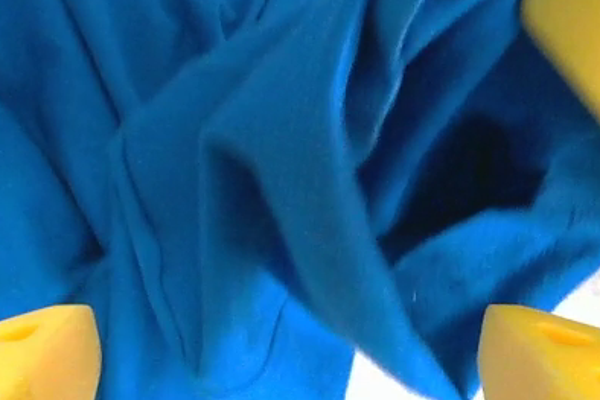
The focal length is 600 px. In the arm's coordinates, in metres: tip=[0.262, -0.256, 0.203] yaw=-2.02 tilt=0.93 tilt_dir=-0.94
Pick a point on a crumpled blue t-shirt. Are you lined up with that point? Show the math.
Crumpled blue t-shirt: pixel (168, 53)
Spot straight below the gripper: (67, 330)
Error right in the image ≈ 0.033 m
Error up in the image ≈ 0.119 m
Image right, in the arm's axes = (cos(yaw), sin(yaw)) = (cos(-2.02), sin(-2.02)) = (-0.434, -0.901)
Image up, in the arm's axes = (-sin(yaw), cos(yaw)) = (0.901, -0.434)
Move = error right × image right + error up × image up = 0.033 × (-0.434, -0.901) + 0.119 × (0.901, -0.434) = (0.093, -0.081) m
Goal = tip + move = (0.262, -0.256) + (0.093, -0.081) = (0.355, -0.337) m
Distance to move = √(0.093² + (-0.081)²) = 0.123 m
Lined up (within 0.02 m)? 0.123 ≥ 0.02, so no
